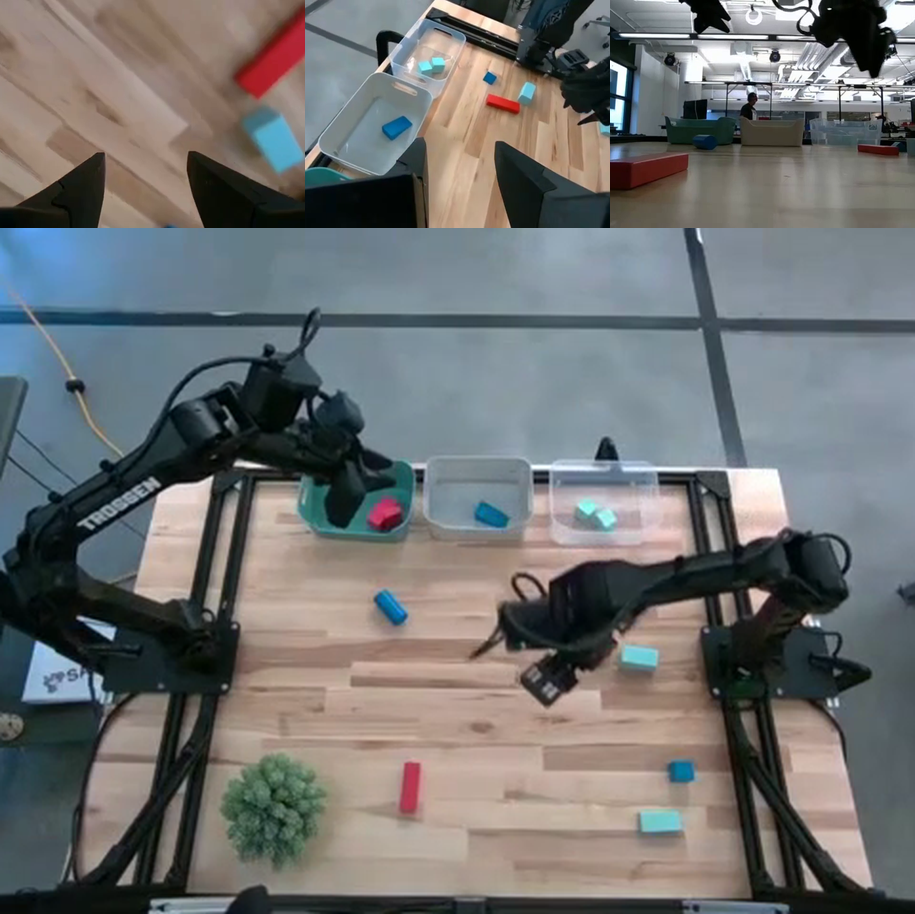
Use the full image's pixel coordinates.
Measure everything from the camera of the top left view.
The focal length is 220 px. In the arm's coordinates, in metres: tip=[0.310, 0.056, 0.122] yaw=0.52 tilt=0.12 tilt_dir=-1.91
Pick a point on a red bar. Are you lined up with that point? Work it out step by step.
Red bar: at (288, 45)
Spot straight below the gripper: (149, 85)
Error right in the image ≈ 0.119 m
Error up in the image ≈ 0.041 m
Image right, in the arm's axes = (cos(yaw), sin(yaw)) = (cos(0.52), sin(0.52)) = (0.868, 0.497)
Image up, in the arm's axes = (-sin(yaw), cos(yaw)) = (-0.497, 0.868)
Move = error right × image right + error up × image up = 0.119 × (0.868, 0.497) + 0.041 × (-0.497, 0.868) = (0.083, 0.095) m
Goal = tip + move = (0.310, 0.056) + (0.083, 0.095) = (0.393, 0.151) m
Distance to move = √(0.083² + 0.095²) = 0.126 m
Lined up (within 0.02 m)? 0.126 ≥ 0.02, so no
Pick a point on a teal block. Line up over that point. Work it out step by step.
Teal block: at (272, 138)
Spot straight below the gripper: (149, 85)
Error right in the image ≈ 0.119 m
Error up in the image ≈ -0.043 m
Image right, in the arm's axes = (cos(yaw), sin(yaw)) = (cos(0.52), sin(0.52)) = (0.868, 0.497)
Image up, in the arm's axes = (-sin(yaw), cos(yaw)) = (-0.497, 0.868)
Move = error right × image right + error up × image up = 0.119 × (0.868, 0.497) + (-0.043) × (-0.497, 0.868) = (0.125, 0.022) m
Goal = tip + move = (0.310, 0.056) + (0.125, 0.022) = (0.435, 0.078) m
Distance to move = √(0.125² + 0.022²) = 0.127 m
Lined up before moving (within 0.02 m)? 0.127 ≥ 0.02, so no
